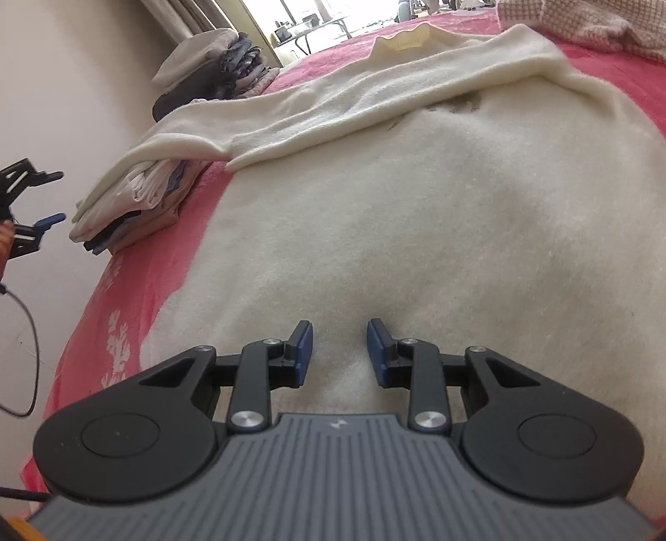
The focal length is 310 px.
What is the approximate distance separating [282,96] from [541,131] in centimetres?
40.4

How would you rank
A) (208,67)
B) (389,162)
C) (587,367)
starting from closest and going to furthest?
(587,367) → (389,162) → (208,67)

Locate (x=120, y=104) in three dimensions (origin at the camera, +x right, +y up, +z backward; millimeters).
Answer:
(-1176, 873, -1171)

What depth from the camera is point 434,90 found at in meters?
0.257

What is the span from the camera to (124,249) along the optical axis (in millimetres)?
434

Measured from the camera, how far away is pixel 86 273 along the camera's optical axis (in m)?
0.951

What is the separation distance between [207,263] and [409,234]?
0.192 meters

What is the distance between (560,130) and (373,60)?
34.0 centimetres

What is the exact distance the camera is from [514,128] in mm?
194

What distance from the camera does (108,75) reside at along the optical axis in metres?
1.071

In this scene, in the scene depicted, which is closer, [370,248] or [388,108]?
[370,248]

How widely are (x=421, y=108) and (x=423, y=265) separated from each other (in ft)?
0.594

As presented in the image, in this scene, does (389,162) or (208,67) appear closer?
(389,162)

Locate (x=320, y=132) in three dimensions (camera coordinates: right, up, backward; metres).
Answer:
(-0.021, 0.141, -0.303)

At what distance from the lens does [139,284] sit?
331 millimetres

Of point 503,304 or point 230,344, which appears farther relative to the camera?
point 230,344

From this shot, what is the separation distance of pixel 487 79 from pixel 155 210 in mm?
427

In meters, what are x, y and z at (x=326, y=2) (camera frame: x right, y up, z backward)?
(-0.148, 2.660, -2.264)

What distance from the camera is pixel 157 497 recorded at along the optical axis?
0.034 meters

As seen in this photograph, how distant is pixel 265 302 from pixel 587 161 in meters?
0.237

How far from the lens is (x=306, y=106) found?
421mm

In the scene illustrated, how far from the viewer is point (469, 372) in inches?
3.21

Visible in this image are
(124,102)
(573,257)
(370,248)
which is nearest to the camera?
(573,257)
